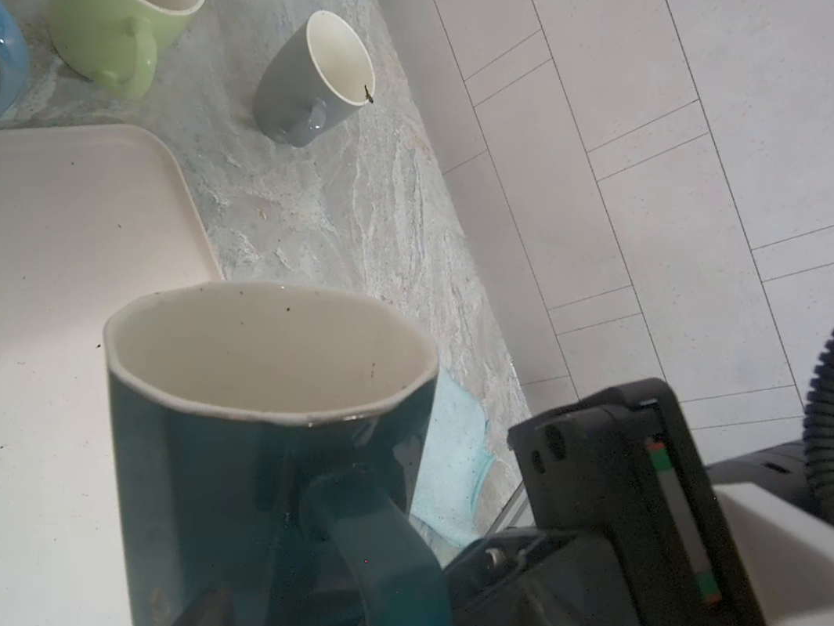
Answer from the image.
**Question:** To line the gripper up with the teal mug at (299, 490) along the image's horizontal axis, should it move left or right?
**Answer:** Left

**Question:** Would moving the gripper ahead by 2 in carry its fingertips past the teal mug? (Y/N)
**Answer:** Y

